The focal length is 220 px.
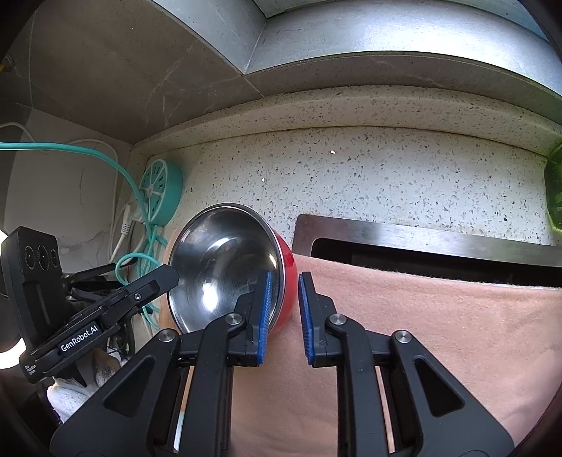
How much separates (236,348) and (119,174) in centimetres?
45.8

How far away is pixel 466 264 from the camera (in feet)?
0.422

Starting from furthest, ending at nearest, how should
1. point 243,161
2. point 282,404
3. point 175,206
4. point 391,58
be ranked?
point 175,206
point 243,161
point 282,404
point 391,58

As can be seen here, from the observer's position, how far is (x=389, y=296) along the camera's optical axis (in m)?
0.132

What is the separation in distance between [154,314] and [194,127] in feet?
1.040

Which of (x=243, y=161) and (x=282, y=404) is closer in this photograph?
(x=282, y=404)

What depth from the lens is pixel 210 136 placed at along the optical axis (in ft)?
0.905

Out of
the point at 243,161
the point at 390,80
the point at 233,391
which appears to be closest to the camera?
the point at 390,80

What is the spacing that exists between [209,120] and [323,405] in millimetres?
322

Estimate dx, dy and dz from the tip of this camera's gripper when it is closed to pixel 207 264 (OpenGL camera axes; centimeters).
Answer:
(-6.5, 0.1, -4.5)

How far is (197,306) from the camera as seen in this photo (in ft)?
0.526

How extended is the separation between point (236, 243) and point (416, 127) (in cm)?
19.4

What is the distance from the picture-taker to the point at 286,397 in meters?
0.149

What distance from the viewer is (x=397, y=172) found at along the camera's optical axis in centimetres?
17.1

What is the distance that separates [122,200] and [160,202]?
16.8 cm

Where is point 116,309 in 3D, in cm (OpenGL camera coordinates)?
(-10.6, -5.6, -10.1)

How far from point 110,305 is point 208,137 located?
0.825 ft

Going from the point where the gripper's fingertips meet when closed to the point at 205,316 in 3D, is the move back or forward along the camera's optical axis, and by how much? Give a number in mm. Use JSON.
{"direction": "forward", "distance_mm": 27}

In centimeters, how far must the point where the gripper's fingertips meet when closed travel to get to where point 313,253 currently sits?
7.4

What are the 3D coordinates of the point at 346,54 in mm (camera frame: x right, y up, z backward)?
(47, 123, -119)

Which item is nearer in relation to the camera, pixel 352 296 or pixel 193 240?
pixel 352 296

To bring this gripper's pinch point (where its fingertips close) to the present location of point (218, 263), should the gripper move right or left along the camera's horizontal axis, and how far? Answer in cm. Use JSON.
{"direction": "left", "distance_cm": 5.4}

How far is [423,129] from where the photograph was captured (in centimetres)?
16.0

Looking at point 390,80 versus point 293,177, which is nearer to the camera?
point 390,80

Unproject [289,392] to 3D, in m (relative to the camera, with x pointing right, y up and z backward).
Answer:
(0.007, -0.151, -0.149)

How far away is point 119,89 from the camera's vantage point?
16.9 centimetres

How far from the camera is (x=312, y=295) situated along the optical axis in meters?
0.097
